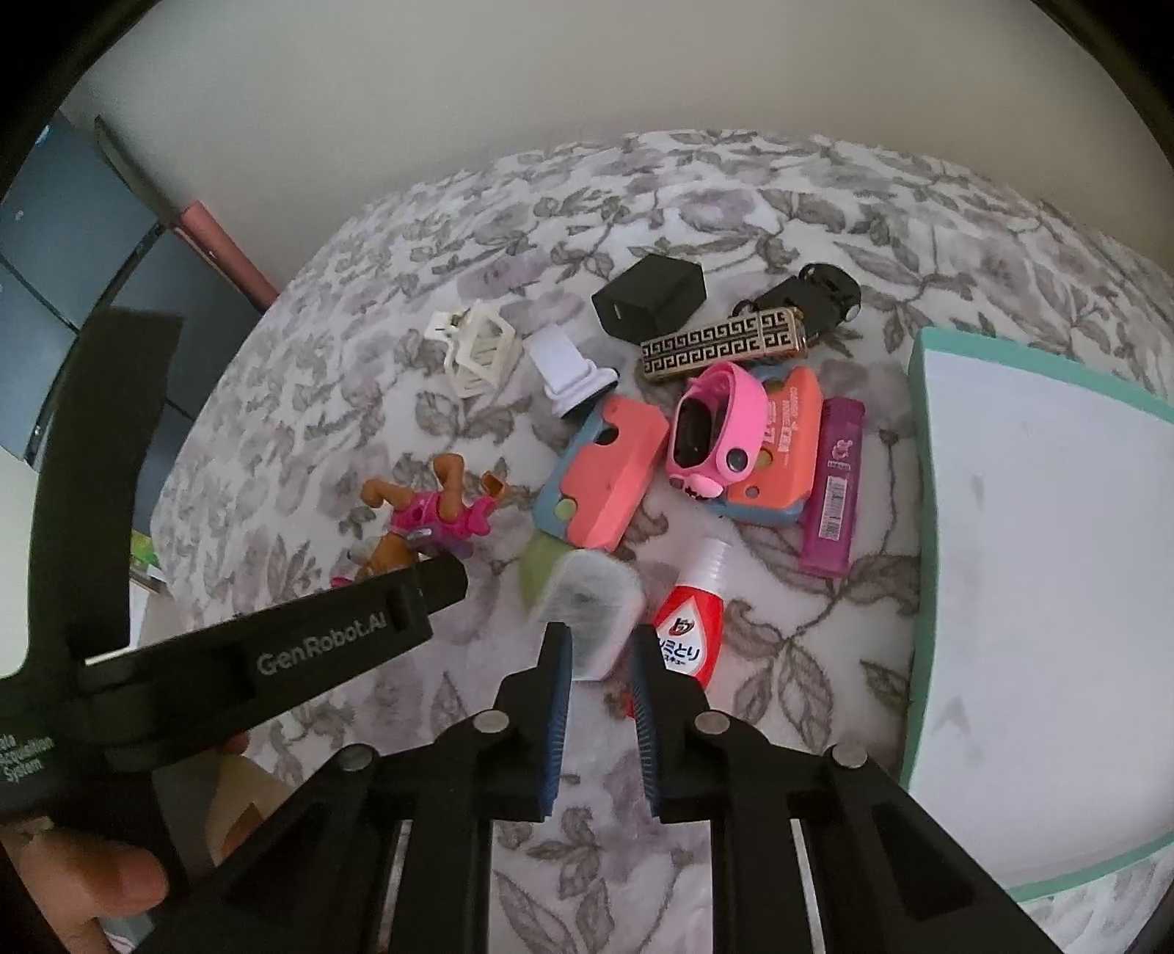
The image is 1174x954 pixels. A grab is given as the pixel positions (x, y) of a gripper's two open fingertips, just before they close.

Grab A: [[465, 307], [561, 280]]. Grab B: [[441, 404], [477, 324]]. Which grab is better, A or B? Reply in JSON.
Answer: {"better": "B", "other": "misses"}

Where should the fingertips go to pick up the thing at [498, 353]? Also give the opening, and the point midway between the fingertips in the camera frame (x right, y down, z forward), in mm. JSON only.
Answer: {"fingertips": [[442, 360], [516, 343]], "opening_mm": 56, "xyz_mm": [-72, -101, 255]}

